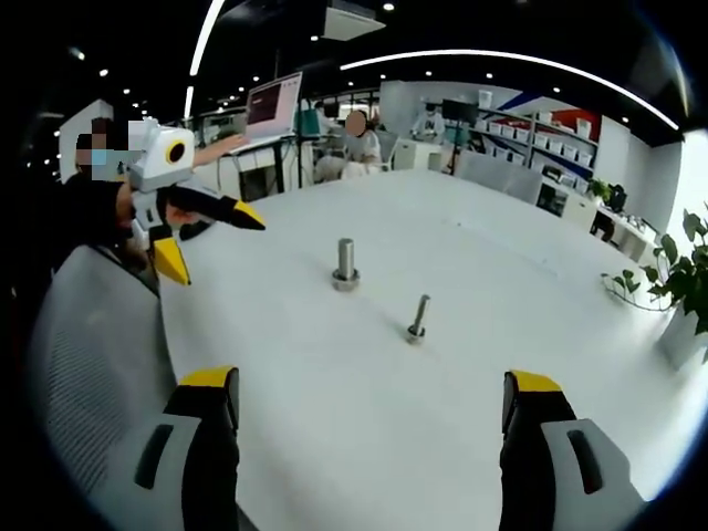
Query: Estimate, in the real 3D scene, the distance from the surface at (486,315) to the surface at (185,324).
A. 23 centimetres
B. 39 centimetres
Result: B.
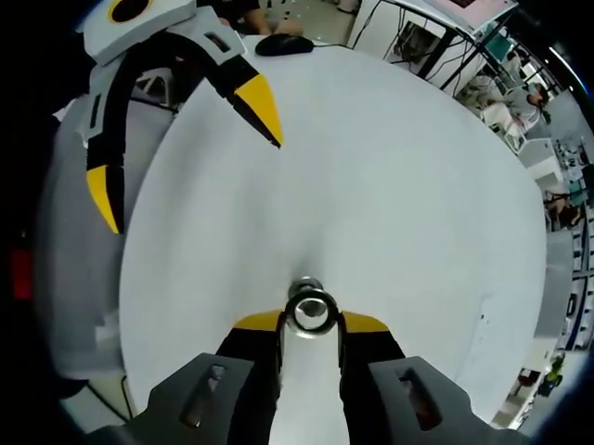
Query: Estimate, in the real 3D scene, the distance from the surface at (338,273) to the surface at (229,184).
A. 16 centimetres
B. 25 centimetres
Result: A.
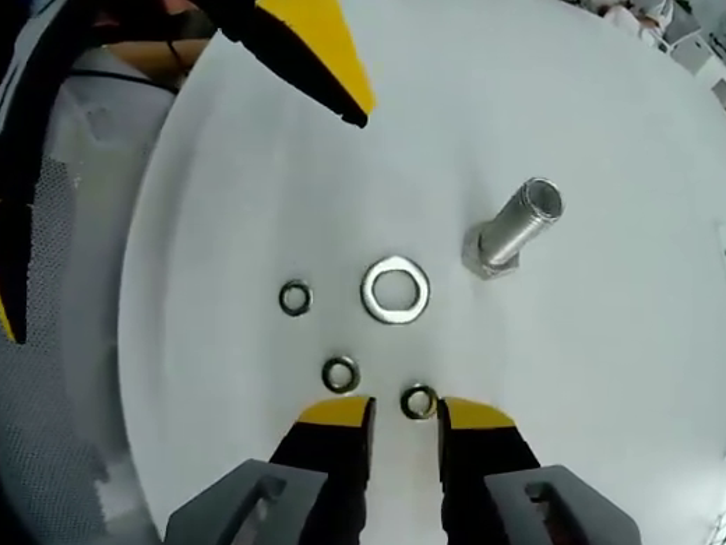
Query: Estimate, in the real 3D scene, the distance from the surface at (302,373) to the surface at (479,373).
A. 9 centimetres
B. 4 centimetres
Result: A.
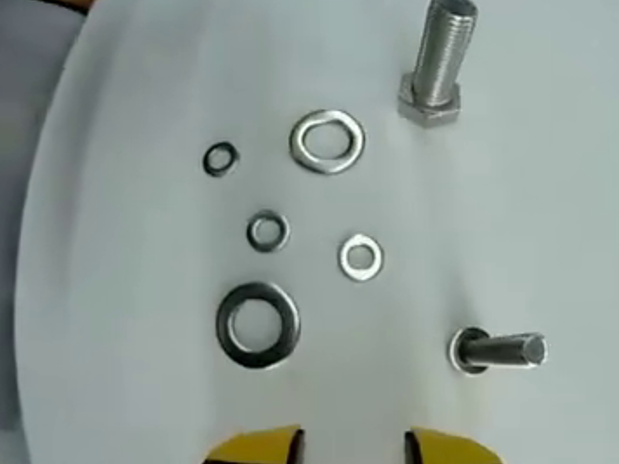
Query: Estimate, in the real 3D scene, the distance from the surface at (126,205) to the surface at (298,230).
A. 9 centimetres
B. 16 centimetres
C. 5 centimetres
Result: A.
